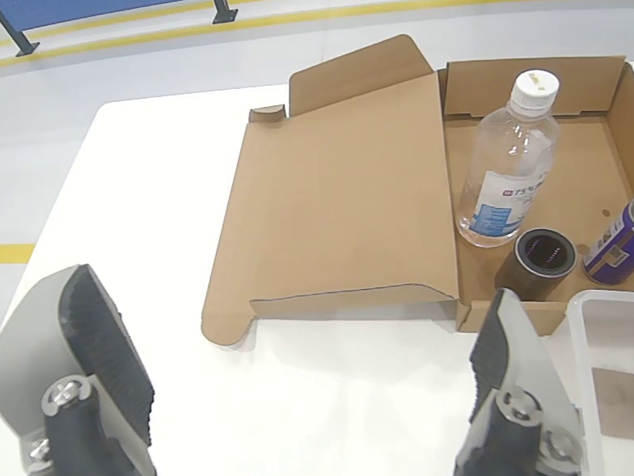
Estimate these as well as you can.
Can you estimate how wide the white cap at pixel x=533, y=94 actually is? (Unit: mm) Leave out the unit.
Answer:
30
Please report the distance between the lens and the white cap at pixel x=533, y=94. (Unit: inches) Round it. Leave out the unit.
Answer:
11
